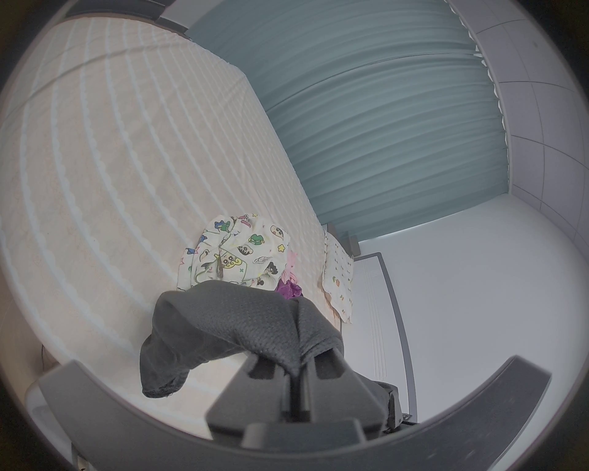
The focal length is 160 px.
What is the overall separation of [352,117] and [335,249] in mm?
1181

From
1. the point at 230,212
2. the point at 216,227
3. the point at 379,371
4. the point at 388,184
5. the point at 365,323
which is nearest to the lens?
the point at 216,227

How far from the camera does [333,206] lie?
5.512 feet

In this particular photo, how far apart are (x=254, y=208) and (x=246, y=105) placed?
69.0cm

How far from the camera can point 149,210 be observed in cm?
24.1

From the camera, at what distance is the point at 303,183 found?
160.6cm

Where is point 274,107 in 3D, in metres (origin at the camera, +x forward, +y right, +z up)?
(1.238, -0.174, 1.195)

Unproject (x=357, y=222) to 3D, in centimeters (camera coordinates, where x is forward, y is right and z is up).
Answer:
(173.1, 72.2, 14.3)

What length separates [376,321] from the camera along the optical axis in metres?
0.94

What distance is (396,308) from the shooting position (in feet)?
3.09

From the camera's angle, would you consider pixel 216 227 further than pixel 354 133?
No

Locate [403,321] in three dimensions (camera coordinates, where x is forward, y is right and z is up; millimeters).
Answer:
(840, 722, -568)

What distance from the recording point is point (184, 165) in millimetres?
334

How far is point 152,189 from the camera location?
251mm

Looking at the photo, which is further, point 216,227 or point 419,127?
point 419,127

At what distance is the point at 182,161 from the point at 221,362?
48.4 cm

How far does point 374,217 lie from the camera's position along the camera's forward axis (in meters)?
1.64

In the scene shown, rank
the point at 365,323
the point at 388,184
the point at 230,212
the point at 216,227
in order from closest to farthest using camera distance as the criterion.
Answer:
the point at 216,227 → the point at 230,212 → the point at 365,323 → the point at 388,184

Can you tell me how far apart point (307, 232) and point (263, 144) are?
1.957 feet

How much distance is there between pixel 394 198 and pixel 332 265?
1.05m

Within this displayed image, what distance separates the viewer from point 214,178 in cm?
42.5

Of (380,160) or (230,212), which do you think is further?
(380,160)

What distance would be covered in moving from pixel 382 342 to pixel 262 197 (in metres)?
1.08
